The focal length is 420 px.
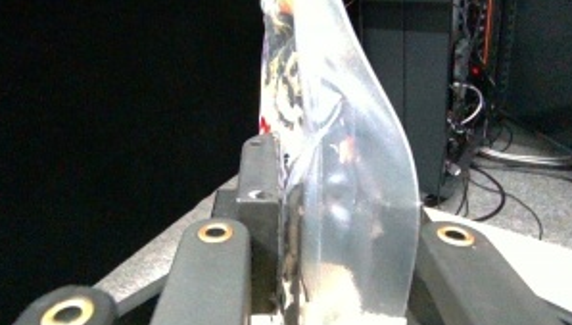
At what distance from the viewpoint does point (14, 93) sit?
30.07 inches

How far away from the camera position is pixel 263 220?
3.21 inches

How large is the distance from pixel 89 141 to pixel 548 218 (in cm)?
133.6

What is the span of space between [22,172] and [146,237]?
381 millimetres

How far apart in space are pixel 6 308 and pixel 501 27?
1.70m

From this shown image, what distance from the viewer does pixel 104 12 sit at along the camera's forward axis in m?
0.87

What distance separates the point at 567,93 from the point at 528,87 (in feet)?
0.52

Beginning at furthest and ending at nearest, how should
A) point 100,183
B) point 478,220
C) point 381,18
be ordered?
1. point 478,220
2. point 381,18
3. point 100,183

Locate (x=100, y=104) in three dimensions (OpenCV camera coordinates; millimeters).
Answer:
(-416, -129, 912)

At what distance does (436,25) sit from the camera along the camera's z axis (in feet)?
3.58

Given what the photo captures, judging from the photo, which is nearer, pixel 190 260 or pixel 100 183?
pixel 190 260

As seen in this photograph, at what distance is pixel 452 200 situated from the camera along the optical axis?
4.769 ft

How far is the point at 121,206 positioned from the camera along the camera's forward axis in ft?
3.35

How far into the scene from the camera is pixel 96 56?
0.88 metres

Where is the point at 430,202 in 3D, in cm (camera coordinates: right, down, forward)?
(47.1, 12.9, 139.0)

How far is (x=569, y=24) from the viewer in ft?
4.16

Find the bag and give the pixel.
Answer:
(342,156)
